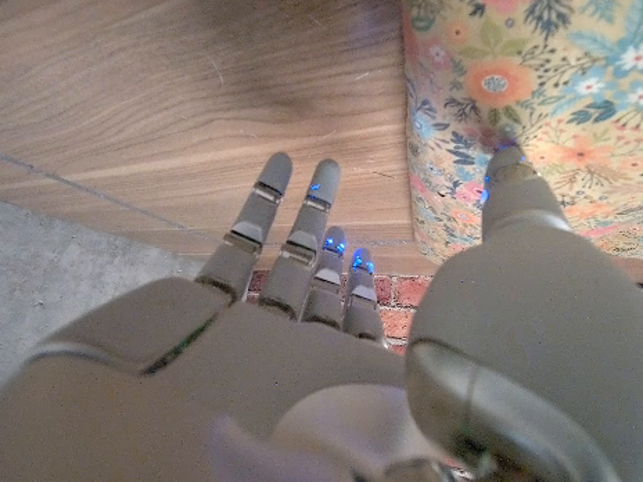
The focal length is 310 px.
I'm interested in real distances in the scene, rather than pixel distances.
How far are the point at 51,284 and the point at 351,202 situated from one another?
57.1cm

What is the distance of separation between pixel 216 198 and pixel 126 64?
0.199 metres

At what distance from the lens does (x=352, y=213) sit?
37.3 cm

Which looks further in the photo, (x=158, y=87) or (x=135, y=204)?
(x=135, y=204)

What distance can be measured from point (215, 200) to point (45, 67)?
0.195 meters

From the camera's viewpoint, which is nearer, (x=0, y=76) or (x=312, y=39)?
(x=312, y=39)

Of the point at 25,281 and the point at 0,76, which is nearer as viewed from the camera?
the point at 0,76

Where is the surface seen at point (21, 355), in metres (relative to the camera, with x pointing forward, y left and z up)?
(0.551, 0.486, -0.174)

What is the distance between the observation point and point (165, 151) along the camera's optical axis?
0.291 meters

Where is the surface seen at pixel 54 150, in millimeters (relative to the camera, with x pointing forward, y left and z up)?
(322, 251, 79)

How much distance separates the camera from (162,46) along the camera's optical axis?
17.7 cm

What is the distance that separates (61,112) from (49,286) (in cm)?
46.0

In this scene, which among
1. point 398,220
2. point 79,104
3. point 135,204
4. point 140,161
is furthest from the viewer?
point 135,204

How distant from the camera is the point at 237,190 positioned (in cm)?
35.2

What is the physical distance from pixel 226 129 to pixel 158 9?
9.0 centimetres

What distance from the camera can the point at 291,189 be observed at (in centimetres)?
32.7

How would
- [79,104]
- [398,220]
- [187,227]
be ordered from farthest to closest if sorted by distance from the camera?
[187,227], [398,220], [79,104]

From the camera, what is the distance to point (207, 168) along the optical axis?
31.2 centimetres

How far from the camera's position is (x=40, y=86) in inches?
8.99

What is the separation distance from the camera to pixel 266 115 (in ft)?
0.714

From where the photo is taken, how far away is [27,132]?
295 millimetres

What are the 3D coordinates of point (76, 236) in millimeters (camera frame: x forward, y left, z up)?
(621, 450, 7)

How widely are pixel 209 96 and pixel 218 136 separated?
0.046 meters
